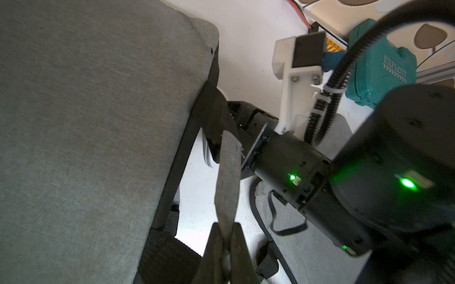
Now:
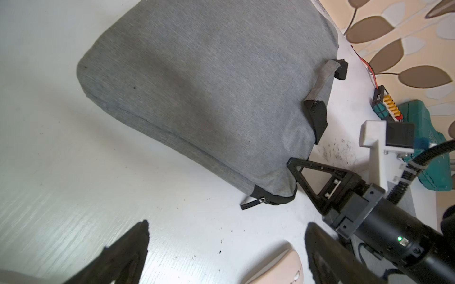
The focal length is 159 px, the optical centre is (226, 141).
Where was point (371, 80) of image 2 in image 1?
[302, 20]
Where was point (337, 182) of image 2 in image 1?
moved
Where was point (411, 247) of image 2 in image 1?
moved
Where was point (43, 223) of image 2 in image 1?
out of view
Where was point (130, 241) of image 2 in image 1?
on the gripper
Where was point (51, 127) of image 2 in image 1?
out of view
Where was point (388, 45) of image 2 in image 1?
out of view
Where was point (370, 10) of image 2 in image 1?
out of view
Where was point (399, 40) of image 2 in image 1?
out of view
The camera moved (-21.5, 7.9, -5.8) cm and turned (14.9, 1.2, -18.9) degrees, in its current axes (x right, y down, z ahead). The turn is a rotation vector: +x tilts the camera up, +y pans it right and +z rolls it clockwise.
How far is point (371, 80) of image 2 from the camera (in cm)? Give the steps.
In image 1: (302, 20)
Lens distortion: small, but non-square pixels can throw off triangulation
Estimated depth ≈ 49.5 cm
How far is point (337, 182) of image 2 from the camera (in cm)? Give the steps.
In image 1: it moved, so can't triangulate
Estimated depth ≈ 21.0 cm
